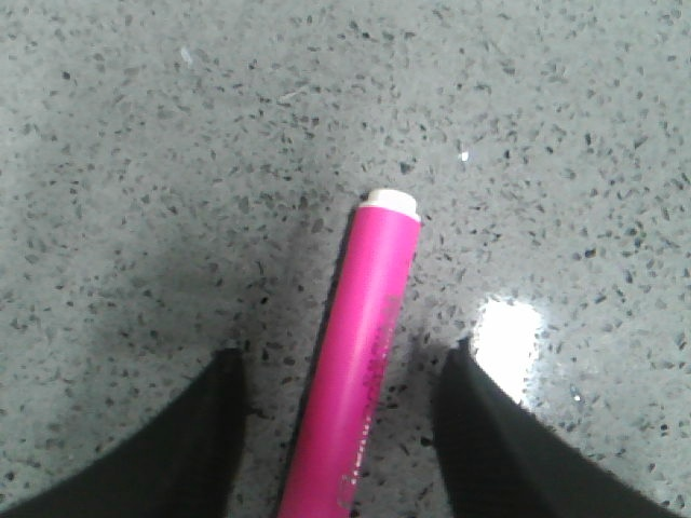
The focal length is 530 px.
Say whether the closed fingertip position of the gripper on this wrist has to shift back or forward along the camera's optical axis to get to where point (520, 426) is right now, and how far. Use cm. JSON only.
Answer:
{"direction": "back", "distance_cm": 3.2}

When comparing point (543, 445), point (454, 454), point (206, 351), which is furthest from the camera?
point (206, 351)

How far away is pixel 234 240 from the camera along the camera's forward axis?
134 mm

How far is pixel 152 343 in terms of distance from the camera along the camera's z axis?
131 mm

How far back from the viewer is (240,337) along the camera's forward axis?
131 mm

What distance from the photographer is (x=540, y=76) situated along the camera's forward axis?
0.139m

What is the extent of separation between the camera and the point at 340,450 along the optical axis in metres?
0.113

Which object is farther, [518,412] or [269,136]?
[269,136]

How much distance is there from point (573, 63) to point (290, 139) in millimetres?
76

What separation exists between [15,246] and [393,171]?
0.098 m

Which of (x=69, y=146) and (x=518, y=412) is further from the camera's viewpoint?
(x=69, y=146)

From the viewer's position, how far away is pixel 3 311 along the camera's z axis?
0.133 m

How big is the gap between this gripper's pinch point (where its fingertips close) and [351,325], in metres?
0.014

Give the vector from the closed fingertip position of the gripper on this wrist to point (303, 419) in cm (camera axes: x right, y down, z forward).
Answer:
(-0.9, 0.7, 0.2)

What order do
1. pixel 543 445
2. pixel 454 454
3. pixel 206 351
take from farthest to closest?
pixel 206 351 > pixel 454 454 > pixel 543 445

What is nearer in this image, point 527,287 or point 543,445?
point 543,445

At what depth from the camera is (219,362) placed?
0.104 meters

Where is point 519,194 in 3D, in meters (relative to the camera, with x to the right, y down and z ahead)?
(0.044, -0.011, 0.134)

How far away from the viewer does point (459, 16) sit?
143 millimetres

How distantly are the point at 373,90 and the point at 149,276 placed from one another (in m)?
0.075

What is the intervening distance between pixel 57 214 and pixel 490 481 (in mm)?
118

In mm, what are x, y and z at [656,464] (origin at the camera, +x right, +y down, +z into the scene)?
(71, 52, 123)

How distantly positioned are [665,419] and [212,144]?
0.421 feet

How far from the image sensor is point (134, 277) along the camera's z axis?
0.134 metres

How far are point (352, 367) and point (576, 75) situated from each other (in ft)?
0.309

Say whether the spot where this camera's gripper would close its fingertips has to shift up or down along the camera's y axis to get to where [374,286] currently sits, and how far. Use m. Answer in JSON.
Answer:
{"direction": "up", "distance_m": 0.022}

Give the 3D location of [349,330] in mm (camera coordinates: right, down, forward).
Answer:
(1, 21, 118)
